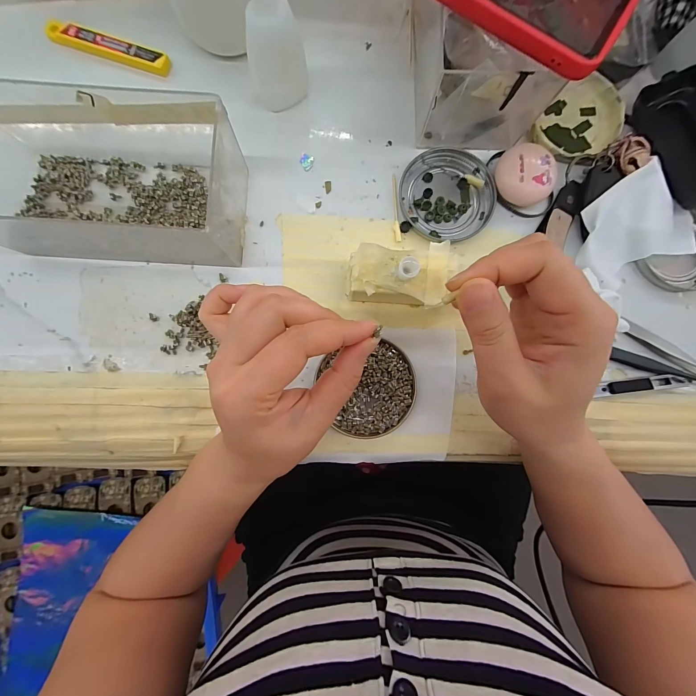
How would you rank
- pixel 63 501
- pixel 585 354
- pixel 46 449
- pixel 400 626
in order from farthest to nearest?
pixel 63 501, pixel 46 449, pixel 400 626, pixel 585 354

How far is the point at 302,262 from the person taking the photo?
259 millimetres

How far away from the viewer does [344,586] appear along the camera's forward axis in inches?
8.19

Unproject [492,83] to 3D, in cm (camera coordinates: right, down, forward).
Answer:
(9.7, -17.7, 20.9)

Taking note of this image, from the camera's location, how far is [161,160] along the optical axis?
0.841 feet

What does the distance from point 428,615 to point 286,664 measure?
84 millimetres

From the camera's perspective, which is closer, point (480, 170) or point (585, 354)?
point (585, 354)

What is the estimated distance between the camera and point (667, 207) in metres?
0.26

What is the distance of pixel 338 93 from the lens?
0.27 m

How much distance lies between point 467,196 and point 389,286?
0.392 ft

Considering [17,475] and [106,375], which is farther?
[17,475]

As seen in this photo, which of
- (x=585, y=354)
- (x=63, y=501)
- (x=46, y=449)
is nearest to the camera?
(x=585, y=354)

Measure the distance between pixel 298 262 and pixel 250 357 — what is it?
0.13m

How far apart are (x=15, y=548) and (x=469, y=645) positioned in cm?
68.7

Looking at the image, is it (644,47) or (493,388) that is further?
(644,47)

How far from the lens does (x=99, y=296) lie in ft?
0.83

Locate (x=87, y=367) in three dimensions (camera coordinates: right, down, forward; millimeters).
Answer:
(-209, 16, 249)

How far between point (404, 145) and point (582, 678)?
37.0 cm

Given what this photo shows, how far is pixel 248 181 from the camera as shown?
26.1 centimetres

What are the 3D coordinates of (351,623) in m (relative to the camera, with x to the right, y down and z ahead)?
(0.002, 0.162, 0.183)

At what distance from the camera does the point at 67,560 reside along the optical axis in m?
0.49

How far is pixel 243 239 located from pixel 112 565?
0.29 meters

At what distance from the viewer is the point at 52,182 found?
252 millimetres
